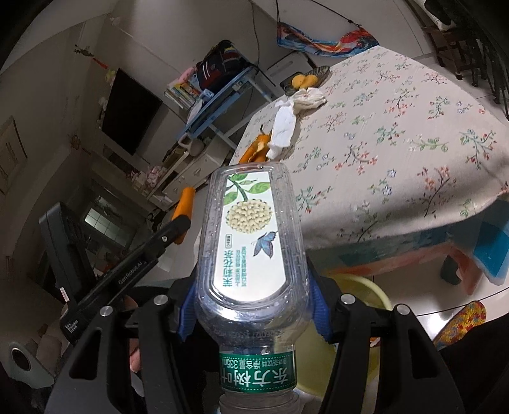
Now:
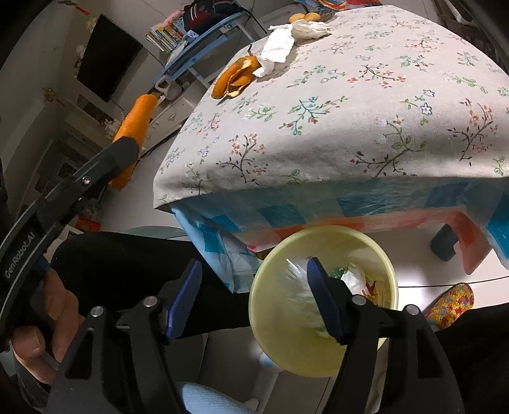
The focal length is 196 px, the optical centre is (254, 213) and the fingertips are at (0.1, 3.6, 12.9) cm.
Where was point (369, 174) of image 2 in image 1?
[352, 241]
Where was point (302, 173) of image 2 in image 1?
[306, 245]
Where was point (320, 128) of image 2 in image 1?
[313, 216]
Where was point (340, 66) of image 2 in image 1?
[331, 149]
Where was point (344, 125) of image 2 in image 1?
[328, 213]
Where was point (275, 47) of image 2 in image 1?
[281, 129]
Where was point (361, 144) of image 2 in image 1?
[342, 224]
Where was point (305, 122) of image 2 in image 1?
[303, 211]
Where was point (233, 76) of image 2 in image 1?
[251, 158]
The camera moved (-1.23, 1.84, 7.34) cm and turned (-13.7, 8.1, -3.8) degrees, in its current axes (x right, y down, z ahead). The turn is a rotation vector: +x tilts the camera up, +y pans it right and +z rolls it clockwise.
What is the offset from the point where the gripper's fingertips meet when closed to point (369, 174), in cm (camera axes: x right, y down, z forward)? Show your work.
Same point in image 1: (352, 241)
Lens distortion: too large to triangulate
Estimated depth ≈ 12.8 cm
Right of the camera ≈ 8.7 cm
Down from the camera ≈ -3.0 cm
From the fingertips = (right, down, depth) - fingertips = (8.7, -3.0, 12.8) - (0.1, 3.6, 12.9) = (8.6, -6.6, -0.1) cm
Is that point where the fingertips would close? no
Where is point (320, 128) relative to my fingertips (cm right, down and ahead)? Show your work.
Same point in image 1: (313, 216)
Lens distortion: too large to triangulate
Estimated depth ≈ 12.0 cm
Right of the camera ≈ 4.6 cm
Down from the camera ≈ -5.8 cm
From the fingertips = (right, down, depth) - fingertips = (4.6, -5.8, 12.0) - (0.1, 3.6, 12.9) = (4.5, -9.4, -0.9) cm
Is that point where the fingertips would close? no
